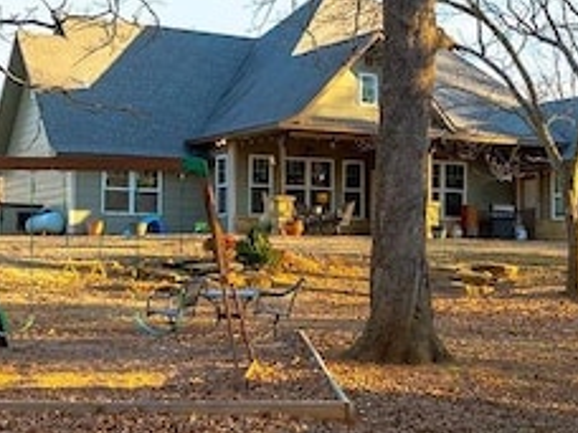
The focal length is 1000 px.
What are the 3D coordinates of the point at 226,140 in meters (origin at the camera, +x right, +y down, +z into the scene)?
(-1.57, -1.93, 25.52)

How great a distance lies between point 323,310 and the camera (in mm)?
15236

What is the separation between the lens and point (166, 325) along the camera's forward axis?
42.6 feet

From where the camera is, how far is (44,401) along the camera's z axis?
287 inches

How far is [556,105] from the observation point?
3125 centimetres

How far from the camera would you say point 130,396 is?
8005mm

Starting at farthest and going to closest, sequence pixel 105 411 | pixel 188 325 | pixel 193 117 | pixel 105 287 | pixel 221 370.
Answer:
pixel 193 117 > pixel 105 287 > pixel 188 325 > pixel 221 370 > pixel 105 411

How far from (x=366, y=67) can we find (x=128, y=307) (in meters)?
13.0

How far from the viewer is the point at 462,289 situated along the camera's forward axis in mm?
17913

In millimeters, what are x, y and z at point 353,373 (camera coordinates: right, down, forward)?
(602, 1455, 9247)

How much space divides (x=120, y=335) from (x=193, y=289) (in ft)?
4.23

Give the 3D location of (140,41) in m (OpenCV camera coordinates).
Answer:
(-4.34, -5.14, 29.61)

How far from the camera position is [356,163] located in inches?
1084

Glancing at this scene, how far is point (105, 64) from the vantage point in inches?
1123

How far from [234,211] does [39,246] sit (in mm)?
6186

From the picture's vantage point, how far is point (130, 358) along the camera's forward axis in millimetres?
10359

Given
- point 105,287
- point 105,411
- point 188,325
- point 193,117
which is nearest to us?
point 105,411

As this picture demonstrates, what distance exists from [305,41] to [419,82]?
18767mm

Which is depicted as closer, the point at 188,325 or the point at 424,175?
the point at 424,175

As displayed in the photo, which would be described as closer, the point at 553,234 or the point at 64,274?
the point at 64,274

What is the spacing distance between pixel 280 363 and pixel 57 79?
1949 centimetres

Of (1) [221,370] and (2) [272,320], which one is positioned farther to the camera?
(2) [272,320]

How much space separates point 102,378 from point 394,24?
444 centimetres
